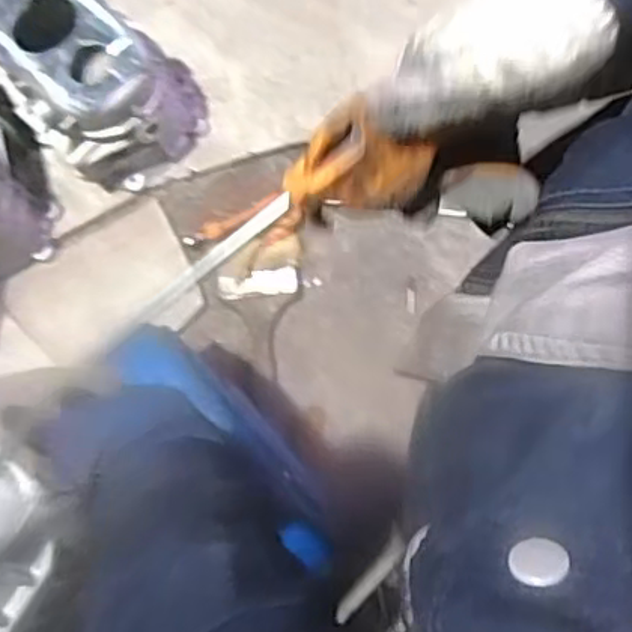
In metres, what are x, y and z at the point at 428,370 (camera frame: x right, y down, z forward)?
(0.055, 0.026, 0.412)

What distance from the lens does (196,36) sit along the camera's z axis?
109.4cm

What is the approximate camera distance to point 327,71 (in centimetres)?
106.4

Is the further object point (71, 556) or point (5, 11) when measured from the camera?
point (5, 11)

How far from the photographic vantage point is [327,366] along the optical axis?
0.97m

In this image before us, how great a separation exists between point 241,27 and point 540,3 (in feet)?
2.75

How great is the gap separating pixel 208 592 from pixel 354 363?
0.63 m

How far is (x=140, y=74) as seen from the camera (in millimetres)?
925

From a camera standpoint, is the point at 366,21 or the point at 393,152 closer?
the point at 393,152

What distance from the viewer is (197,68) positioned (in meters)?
1.09

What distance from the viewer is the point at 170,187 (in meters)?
1.05

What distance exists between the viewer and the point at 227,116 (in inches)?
42.14

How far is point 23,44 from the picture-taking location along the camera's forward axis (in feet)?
3.13

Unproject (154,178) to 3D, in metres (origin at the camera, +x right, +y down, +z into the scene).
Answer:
(-0.196, -0.171, 1.046)

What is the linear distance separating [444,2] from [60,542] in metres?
0.85

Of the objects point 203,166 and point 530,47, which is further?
point 203,166

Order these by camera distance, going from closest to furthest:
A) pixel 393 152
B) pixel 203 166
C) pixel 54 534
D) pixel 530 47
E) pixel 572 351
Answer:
pixel 572 351
pixel 530 47
pixel 393 152
pixel 54 534
pixel 203 166

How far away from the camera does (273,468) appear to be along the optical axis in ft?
2.44

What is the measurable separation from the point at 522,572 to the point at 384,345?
0.78 meters

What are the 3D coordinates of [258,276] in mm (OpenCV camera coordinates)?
(-65, -48, 996)

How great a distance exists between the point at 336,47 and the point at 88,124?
0.34m

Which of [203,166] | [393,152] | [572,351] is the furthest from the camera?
[203,166]

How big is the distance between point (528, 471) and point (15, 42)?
89.9 cm
